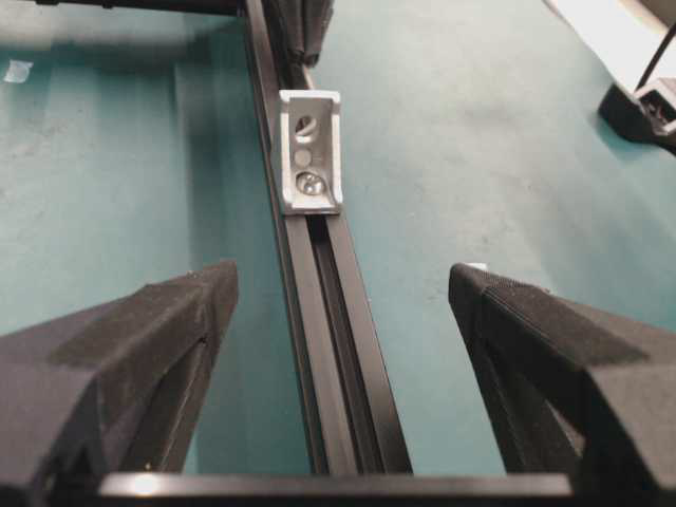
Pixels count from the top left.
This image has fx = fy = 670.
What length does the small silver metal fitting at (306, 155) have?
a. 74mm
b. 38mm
b. 38mm
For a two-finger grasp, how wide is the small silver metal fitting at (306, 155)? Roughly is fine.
20mm
